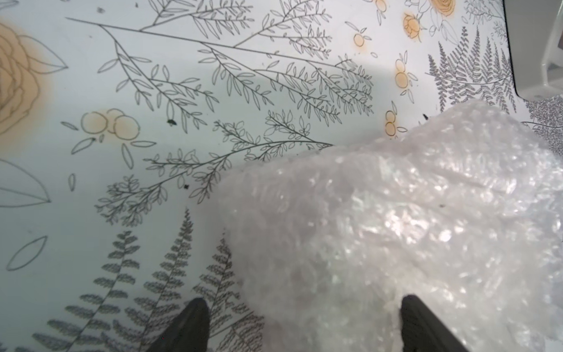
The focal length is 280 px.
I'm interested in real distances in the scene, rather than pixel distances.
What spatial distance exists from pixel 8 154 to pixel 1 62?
0.029 m

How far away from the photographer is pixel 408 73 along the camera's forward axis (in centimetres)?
18.7

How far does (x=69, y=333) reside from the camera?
0.346ft

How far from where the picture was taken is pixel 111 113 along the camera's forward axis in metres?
0.111

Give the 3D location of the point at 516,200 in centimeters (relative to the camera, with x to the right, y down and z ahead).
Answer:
(9.3, 0.9, 10.4)

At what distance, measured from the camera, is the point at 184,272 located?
0.122m

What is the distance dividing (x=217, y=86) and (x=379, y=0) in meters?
0.132

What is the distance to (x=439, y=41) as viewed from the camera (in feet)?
0.675

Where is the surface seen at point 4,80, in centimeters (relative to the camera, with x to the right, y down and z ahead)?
(-9.3, -3.1, 9.8)

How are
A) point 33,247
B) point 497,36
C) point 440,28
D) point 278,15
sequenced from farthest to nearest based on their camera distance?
point 497,36, point 440,28, point 278,15, point 33,247

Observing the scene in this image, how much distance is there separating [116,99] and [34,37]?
31 mm

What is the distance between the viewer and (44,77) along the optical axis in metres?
0.103

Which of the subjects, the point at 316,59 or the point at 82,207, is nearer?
the point at 82,207

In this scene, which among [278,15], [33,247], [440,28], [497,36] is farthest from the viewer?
[497,36]

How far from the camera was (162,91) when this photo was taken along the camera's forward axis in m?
0.119

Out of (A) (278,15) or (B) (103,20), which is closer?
(B) (103,20)

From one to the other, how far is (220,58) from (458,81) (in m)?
0.196

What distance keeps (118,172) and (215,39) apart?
2.73 inches

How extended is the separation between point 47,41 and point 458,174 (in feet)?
0.521

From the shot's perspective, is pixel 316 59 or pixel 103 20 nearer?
pixel 103 20

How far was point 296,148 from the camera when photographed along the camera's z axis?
0.146 m

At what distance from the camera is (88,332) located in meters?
0.108

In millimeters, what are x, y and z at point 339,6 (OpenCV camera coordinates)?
(37, -100, 163)
